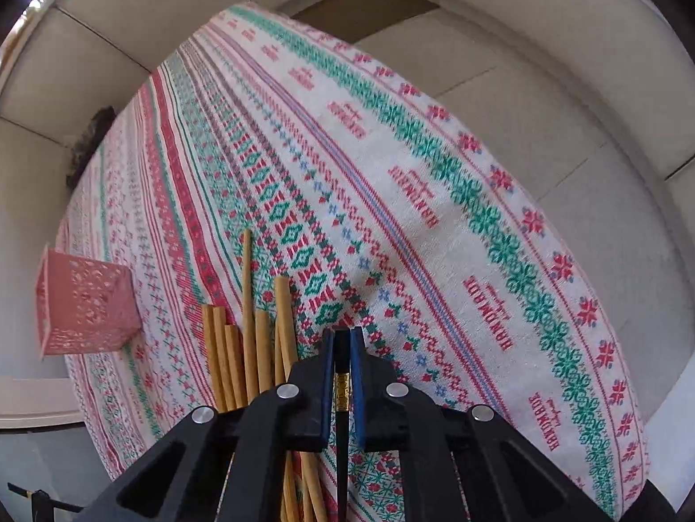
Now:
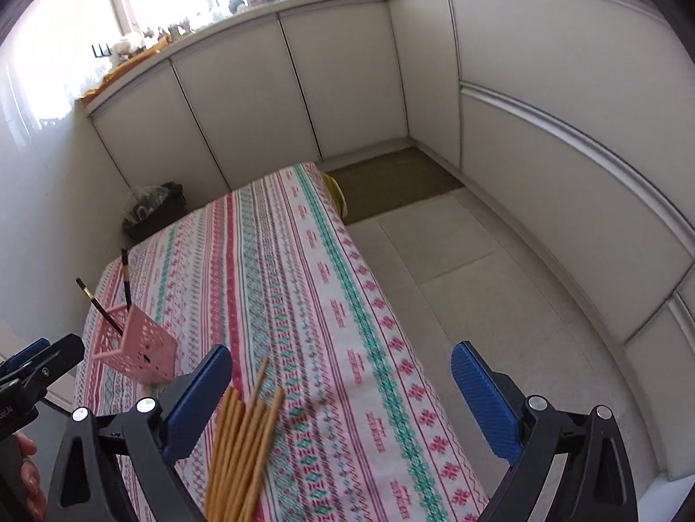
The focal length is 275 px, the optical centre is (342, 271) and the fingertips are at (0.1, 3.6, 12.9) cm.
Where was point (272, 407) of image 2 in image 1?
[280, 317]
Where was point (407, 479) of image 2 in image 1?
[553, 386]
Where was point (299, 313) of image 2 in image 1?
[280, 142]
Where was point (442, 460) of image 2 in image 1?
[595, 338]
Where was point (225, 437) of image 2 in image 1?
[230, 395]
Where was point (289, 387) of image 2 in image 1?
[302, 270]
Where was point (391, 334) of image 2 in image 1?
[454, 128]
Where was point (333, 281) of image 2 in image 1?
[322, 81]
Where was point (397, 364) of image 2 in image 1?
[488, 175]
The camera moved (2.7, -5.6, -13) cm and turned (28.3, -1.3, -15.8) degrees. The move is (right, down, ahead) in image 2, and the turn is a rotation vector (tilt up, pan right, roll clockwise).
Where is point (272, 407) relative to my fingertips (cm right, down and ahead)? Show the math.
Same point in image 1: (280, 317)
Lens distortion: too large to triangulate
Depth by eye ≈ 24.8 cm
Right of the camera ≈ -7.0 cm
Down from the camera ≈ 13.7 cm
From the fingertips = (right, down, depth) − fingertips = (-7.0, 13.7, 24.8) − (0.1, 3.6, 12.9) = (-7.1, 10.1, 11.9) cm
Between the fingers? no
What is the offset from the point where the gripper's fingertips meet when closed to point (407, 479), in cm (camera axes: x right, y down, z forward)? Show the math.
Same point in image 1: (553, 386)
Lens distortion: noticeable, but triangulation still works here
With the camera's turn undone = (553, 386) rotated by (-28.3, 1.3, 15.8) degrees = (601, 724)
Disparity in y = 724 − 479 = 245 px
Pixels from centre = 724 − 271 = 453 px
Depth = (focal length × move down − pixels from centre × move ahead) ÷ disparity = (275 × (-5.6) − 453 × (-13)) ÷ 245 = (-1540 − (-5889)) ÷ 245 = 4349 ÷ 245 = 17.8 cm
Right of the camera ≈ 5.5 cm
Down from the camera ≈ 17.5 cm
From the fingertips = (right, down, depth) − fingertips = (5.5, 17.5, 17.8) − (0.1, 3.6, 12.9) = (5.4, 13.9, 4.9) cm
Between the fingers? no
